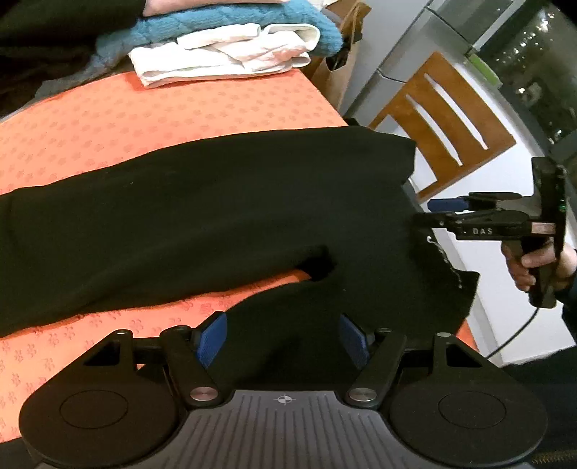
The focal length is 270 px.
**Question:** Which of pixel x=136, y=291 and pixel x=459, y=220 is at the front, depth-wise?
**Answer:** pixel x=136, y=291

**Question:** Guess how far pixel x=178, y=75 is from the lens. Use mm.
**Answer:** 272

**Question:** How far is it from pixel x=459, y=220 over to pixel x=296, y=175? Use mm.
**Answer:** 184

